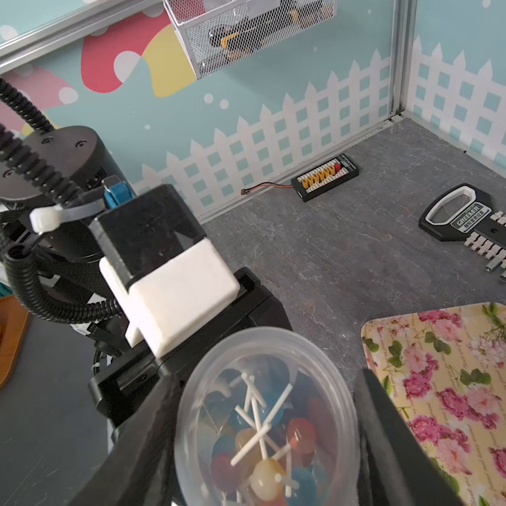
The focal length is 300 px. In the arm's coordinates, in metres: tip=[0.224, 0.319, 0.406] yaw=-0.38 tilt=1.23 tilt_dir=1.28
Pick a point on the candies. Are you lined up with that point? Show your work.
Candies: at (300, 434)
Where the gripper would land, going straight down: (333, 498)
Error right in the picture ≈ 0.011 m, after correcting for the viewing angle (in raw pixels, the point is left of the landing spot)
Error up in the picture ≈ -0.009 m, after correcting for the viewing angle (in raw pixels, the point is above the landing spot)
Picture right, in the arm's axes = (cos(yaw), sin(yaw)) = (cos(-0.38), sin(-0.38)) = (0.929, -0.371)
Picture up, in the arm's axes = (-sin(yaw), cos(yaw)) = (0.371, 0.929)
Move = error right · picture right + error up · picture up = 0.011 · (0.929, -0.371) + (-0.009) · (0.371, 0.929) = (0.007, -0.012) m
Goal = tip + move = (0.224, 0.319) + (0.007, -0.012) = (0.231, 0.307) m
Length of the move = √(0.007² + (-0.012)²) = 0.014 m
Lined up (within 0.02 m)? 0.014 < 0.02, so yes
